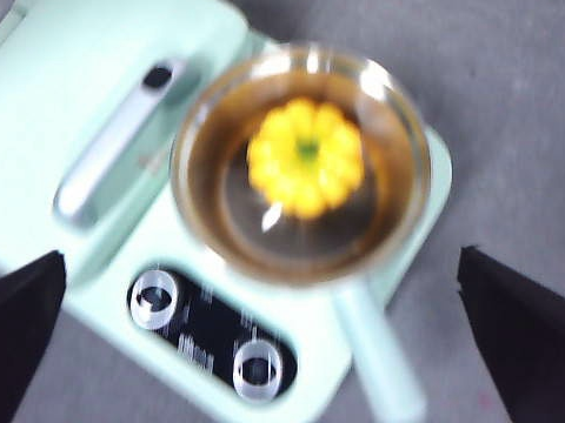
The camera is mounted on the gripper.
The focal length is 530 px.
The range from the camera to the steamer seen at (393,111) is 31.2 centimetres.
The distance from the fingertips to the pumpkin seen at (305,156) is 22.9 centimetres.
Laterally, the steamer seen at (393,111) lies away from the gripper tips by 7.7 centimetres right.
